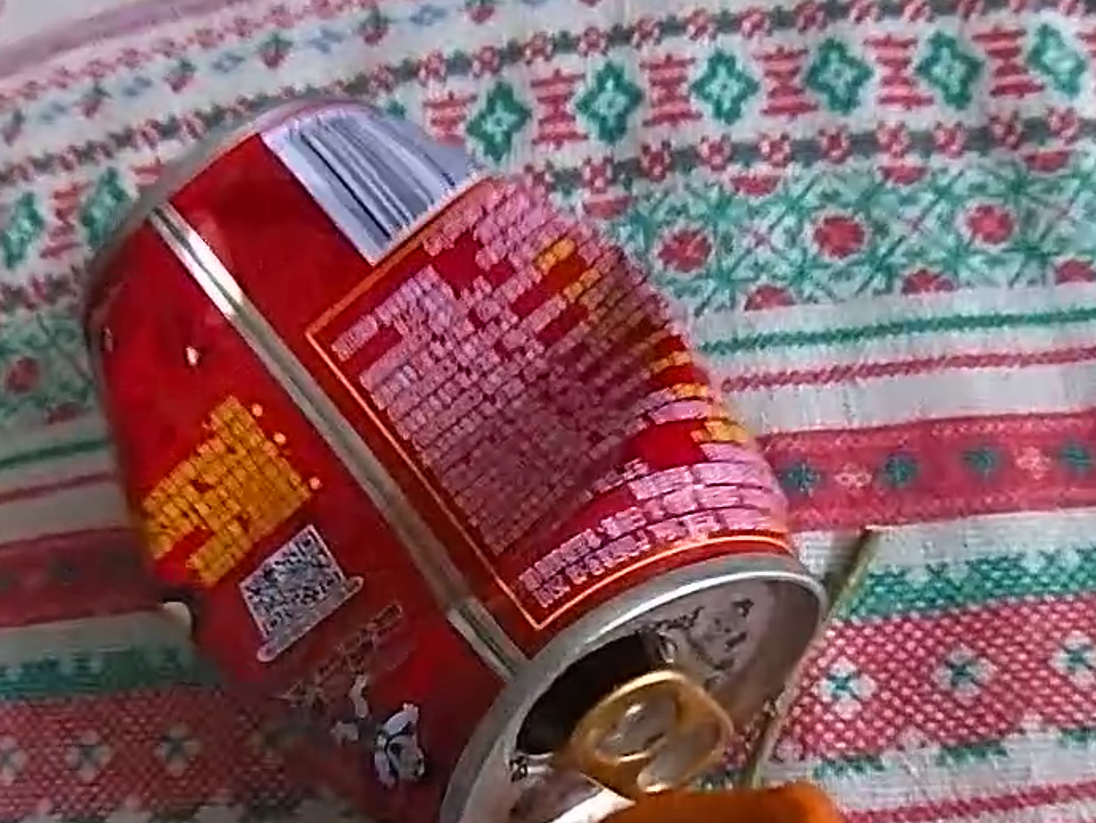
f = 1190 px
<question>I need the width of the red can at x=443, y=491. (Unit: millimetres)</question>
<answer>63 mm.</answer>
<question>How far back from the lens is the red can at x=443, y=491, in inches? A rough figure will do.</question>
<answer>5 in.</answer>
